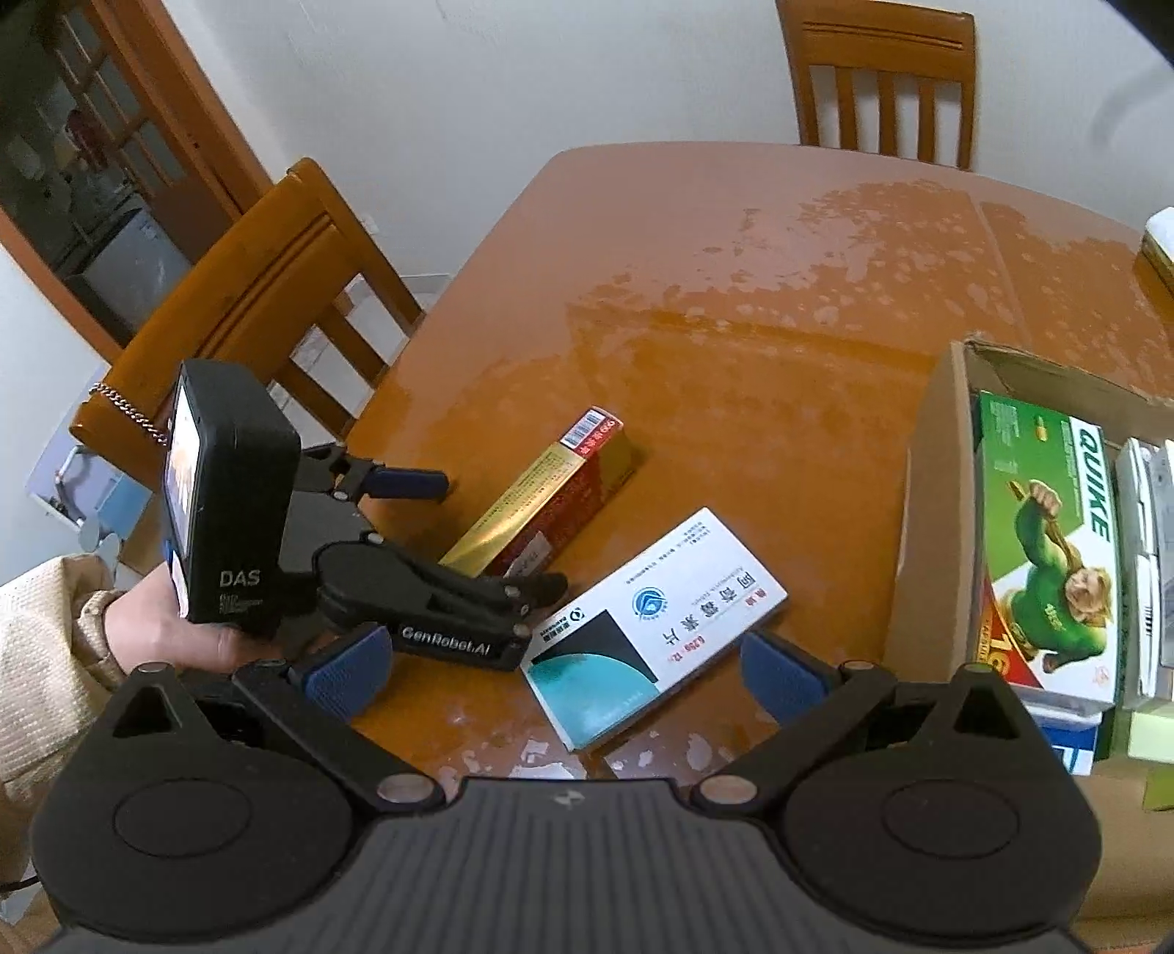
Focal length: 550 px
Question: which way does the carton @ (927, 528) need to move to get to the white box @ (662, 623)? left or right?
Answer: left

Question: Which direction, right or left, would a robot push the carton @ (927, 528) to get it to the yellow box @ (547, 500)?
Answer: left

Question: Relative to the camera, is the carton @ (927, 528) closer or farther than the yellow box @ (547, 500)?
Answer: closer

